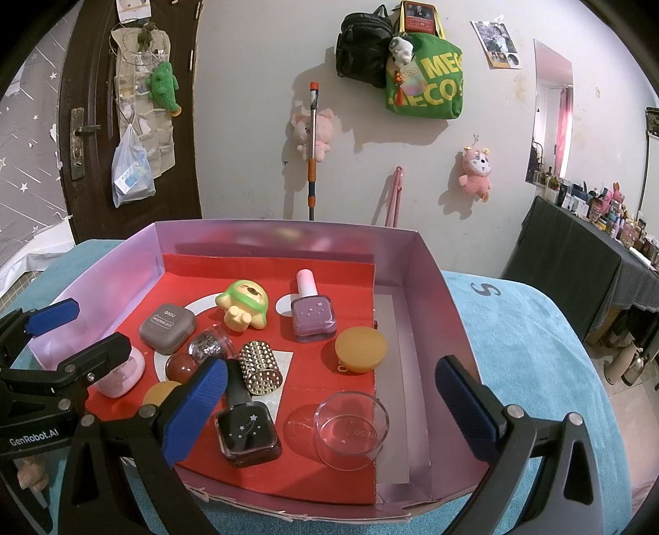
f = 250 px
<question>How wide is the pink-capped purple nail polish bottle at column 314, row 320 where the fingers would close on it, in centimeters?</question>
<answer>Best guess: 3.3 cm.</answer>
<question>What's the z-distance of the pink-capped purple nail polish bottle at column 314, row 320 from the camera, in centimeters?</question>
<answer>19.8 cm, roughly.</answer>
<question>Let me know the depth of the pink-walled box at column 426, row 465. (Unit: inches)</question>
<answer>It's roughly 4.6 in from the lens.</answer>
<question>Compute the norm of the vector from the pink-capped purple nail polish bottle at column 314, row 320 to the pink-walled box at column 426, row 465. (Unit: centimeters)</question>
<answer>roughly 13.6 cm</answer>
